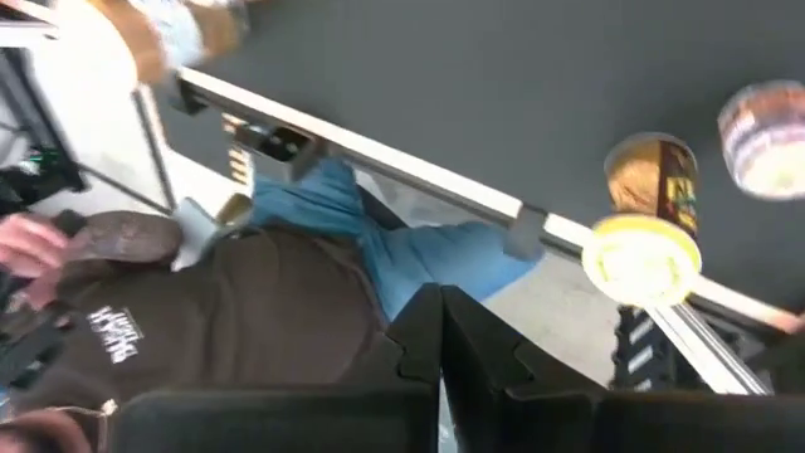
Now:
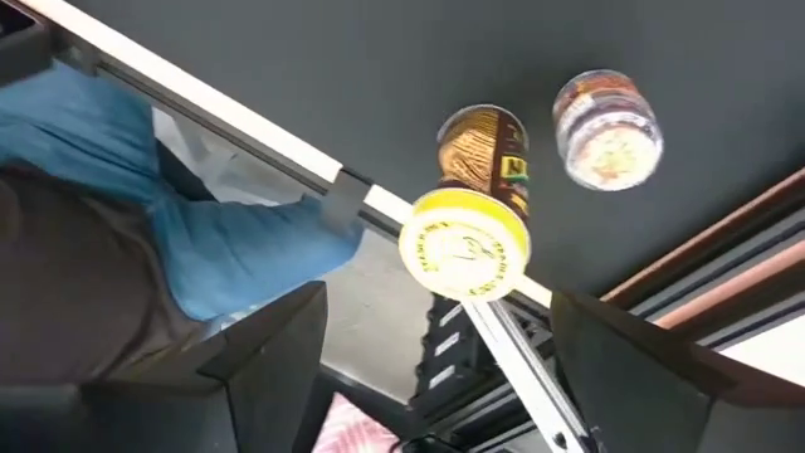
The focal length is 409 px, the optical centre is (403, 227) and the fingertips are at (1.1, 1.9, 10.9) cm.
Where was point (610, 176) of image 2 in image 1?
[781, 185]
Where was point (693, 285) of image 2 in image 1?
out of view
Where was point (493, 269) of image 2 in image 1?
[668, 280]
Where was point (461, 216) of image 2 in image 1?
[634, 237]
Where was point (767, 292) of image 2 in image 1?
out of view
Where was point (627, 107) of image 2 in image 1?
[794, 120]
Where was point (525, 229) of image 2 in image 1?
[694, 243]
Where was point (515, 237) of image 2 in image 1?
[685, 251]
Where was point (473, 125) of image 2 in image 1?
[637, 157]
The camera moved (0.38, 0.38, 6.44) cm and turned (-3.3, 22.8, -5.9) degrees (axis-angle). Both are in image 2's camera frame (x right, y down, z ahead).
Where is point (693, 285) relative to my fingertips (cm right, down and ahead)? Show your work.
In image 1: out of view, so can't triangulate
Depth ≈ 24.8 cm
Right of the camera ≈ 17.8 cm
Down from the camera ≈ 3.5 cm
From the fingertips = (right, down, depth) − fingertips = (17.8, 3.5, 24.8) − (1.1, 1.9, 10.9) = (16.7, 1.6, 13.9) cm
Would the fingertips close on that exact spot? no
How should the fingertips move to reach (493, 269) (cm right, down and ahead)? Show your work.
In image 1: (668, 280)
Lens distortion: small, but there's too little parallax to triangulate reliably
Depth ≈ 15.4 cm
Right of the camera = (x − centre x) × depth ÷ focal length = (493 − 403) × 15.4 ÷ 409 = 3.4 cm
Down from the camera = (y − centre y) × depth ÷ focal length = (269 − 227) × 15.4 ÷ 409 = 1.6 cm
From the fingertips = (right, down, depth) − fingertips = (3.4, 1.6, 15.4) − (1.1, 1.9, 10.9) = (2.3, -0.3, 4.5) cm
Would the fingertips close on that exact spot? no
